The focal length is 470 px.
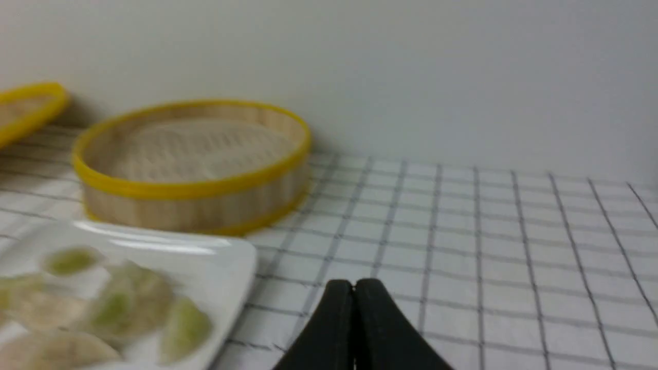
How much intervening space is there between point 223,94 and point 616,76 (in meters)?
0.48

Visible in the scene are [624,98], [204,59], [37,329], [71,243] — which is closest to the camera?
[37,329]

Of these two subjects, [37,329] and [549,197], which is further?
[549,197]

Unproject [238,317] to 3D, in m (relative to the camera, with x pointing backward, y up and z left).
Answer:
(-0.381, -0.102, 0.082)

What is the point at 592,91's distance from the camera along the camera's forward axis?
0.53 m

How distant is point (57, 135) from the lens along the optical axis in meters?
0.75

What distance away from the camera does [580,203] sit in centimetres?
54.8

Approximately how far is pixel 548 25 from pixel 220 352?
46.1 cm

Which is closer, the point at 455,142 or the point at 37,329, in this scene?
the point at 37,329

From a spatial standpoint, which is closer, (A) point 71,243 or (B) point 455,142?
(A) point 71,243

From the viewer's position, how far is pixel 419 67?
0.56 m

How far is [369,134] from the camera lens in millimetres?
620

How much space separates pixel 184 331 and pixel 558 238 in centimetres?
37.4

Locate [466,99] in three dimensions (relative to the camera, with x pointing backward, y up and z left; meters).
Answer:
(-0.567, 0.114, -0.155)

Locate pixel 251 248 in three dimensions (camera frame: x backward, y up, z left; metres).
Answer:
(-0.421, -0.050, 0.079)

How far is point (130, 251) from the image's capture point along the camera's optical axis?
1.474ft

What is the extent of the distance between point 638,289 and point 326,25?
1.404 ft

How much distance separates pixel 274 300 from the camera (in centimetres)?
39.8

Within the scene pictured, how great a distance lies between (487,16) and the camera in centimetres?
51.6

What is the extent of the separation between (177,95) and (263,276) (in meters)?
0.36

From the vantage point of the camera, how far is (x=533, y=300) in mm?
400

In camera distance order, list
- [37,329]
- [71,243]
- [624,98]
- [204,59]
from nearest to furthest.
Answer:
[37,329], [71,243], [624,98], [204,59]

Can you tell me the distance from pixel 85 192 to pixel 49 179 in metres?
0.17
